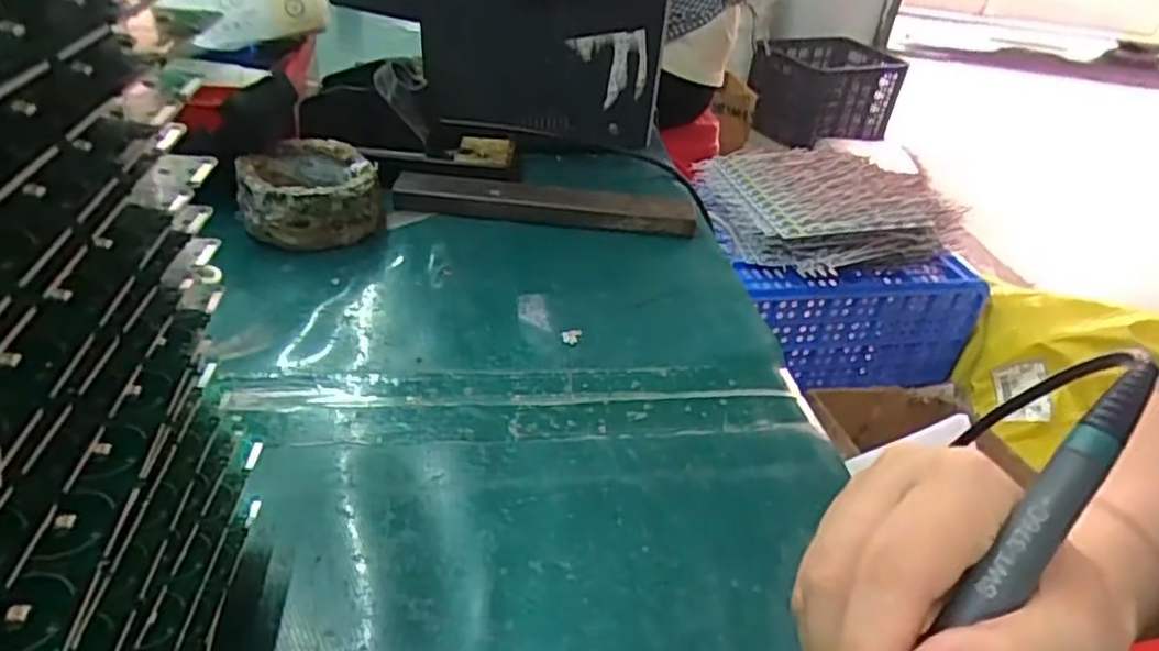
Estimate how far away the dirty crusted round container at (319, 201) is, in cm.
48.1
